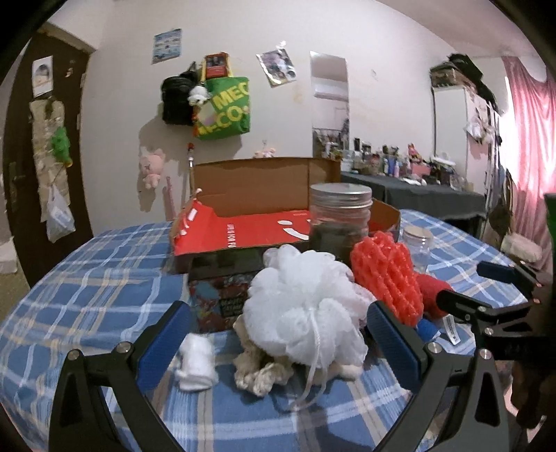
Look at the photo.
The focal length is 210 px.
Prompt: depth from camera for the small white cloth at 196,359
Use cm. Roughly is fine. Tell me briefly.
Response: 13 centimetres, roughly.

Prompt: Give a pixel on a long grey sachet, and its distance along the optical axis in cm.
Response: I can't answer that: there isn't a long grey sachet in the photo.

Prompt: The spot at pixel 119,370 — depth in cm? Roughly is fine. Tell me briefly.
Response: 5 centimetres, roughly.

Prompt: hey which is further back, the spot at pixel 344,170 or the spot at pixel 180,244
Tell me briefly.
Response: I'd go with the spot at pixel 344,170.

